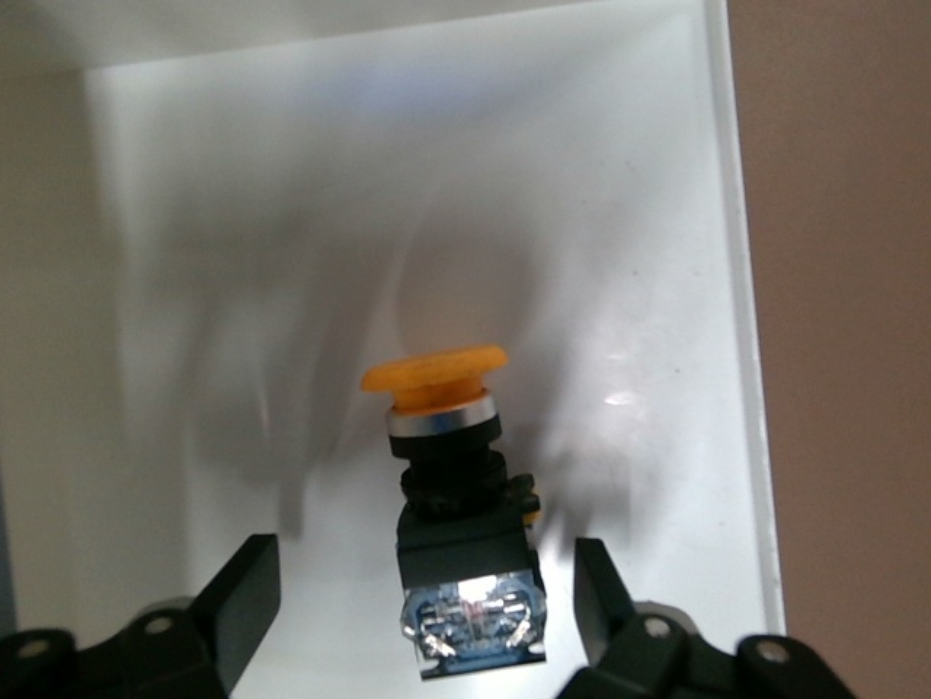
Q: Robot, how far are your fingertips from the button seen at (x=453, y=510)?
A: Approx. 3.0 cm
